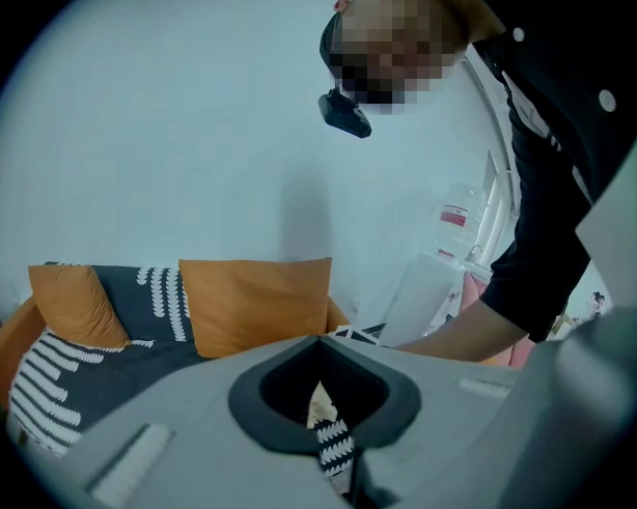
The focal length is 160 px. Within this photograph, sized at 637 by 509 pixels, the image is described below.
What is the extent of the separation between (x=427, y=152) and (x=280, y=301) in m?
1.107

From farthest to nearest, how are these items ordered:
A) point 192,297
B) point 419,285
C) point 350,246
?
point 419,285 > point 350,246 > point 192,297

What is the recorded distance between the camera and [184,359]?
1.289 feet

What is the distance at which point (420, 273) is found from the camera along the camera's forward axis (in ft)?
2.849

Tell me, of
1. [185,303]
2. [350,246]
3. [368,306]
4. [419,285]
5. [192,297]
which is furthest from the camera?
[368,306]

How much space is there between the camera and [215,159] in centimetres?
41.0

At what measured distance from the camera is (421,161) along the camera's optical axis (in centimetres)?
73.4

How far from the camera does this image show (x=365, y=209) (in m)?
0.716

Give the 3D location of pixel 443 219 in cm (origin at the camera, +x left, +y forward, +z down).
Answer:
(-72.2, 76.1, -20.9)

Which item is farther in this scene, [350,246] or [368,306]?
[368,306]

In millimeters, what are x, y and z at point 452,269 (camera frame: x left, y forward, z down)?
(-709, 680, 72)

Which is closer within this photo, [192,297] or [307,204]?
[192,297]

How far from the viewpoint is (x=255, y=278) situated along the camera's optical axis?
463mm

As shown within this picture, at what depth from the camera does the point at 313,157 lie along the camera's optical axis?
535mm

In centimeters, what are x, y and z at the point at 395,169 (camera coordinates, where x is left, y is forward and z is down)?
(-38.8, 69.1, -43.0)

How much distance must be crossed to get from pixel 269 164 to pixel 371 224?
544 millimetres

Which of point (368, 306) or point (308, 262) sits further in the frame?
point (368, 306)

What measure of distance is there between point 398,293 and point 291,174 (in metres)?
1.062

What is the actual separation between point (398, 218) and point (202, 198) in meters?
0.929

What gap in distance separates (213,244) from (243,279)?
0.205 meters

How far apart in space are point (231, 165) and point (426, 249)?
1075 millimetres

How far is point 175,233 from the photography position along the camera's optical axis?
438mm

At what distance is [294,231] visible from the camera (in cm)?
62.5
